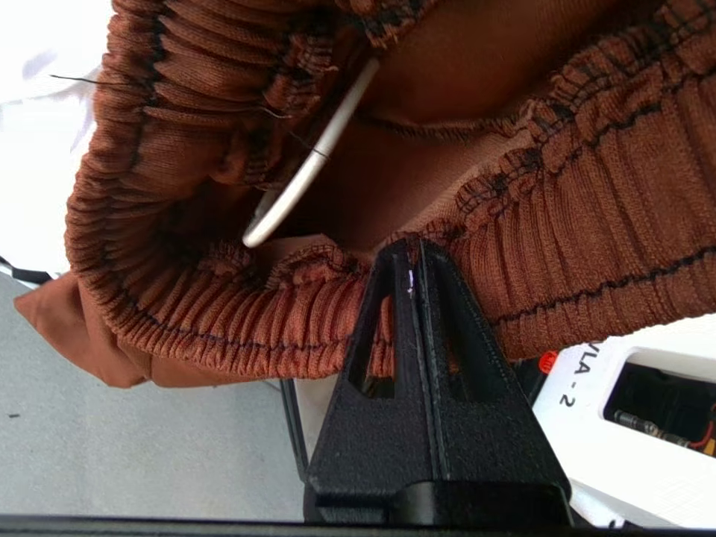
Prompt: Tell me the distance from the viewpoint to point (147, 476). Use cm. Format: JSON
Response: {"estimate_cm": 72.9}

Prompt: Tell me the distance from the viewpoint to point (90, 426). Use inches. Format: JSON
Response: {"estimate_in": 28.1}

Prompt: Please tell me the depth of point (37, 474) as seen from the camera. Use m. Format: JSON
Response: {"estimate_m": 0.681}

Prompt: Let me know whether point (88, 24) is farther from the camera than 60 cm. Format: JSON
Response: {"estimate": false}

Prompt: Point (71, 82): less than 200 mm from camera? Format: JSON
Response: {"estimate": false}

